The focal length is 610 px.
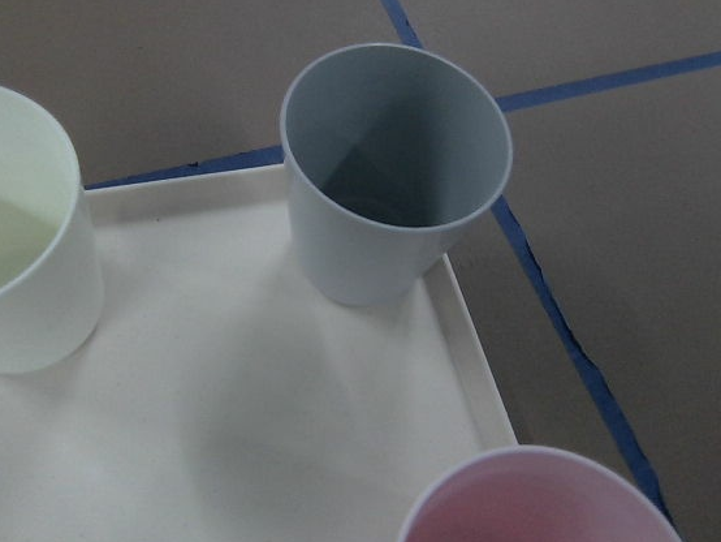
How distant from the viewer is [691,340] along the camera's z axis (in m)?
0.281

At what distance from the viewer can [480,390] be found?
0.807 ft

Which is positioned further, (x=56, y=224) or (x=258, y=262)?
(x=258, y=262)

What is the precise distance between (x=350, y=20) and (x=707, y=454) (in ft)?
0.906

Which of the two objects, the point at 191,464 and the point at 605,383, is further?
the point at 605,383

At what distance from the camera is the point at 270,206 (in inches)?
10.75

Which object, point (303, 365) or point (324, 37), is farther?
point (324, 37)

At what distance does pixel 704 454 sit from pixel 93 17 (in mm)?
354

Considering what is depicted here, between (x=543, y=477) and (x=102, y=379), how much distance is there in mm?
161

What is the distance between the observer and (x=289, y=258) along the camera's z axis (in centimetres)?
26.4

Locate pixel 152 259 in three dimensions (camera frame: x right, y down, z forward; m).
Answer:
(-0.087, -0.005, 0.253)

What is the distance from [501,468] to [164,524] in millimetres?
120

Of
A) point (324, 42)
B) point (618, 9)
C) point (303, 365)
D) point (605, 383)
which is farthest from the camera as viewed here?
point (618, 9)

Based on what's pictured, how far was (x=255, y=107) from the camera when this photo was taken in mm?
299

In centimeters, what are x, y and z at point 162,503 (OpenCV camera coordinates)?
(-7.1, 8.3, 21.4)

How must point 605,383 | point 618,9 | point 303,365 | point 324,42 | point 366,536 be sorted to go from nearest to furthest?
point 366,536 < point 303,365 < point 605,383 < point 324,42 < point 618,9

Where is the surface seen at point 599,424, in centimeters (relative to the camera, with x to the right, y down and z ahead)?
(10.0, 6.4, 25.6)

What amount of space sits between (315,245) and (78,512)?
12.4cm

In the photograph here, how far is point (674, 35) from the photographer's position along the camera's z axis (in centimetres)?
37.6

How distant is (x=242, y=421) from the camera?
0.756 feet

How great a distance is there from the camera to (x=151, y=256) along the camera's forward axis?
0.253 meters

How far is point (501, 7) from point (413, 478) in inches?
10.92

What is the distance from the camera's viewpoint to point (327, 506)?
222 mm
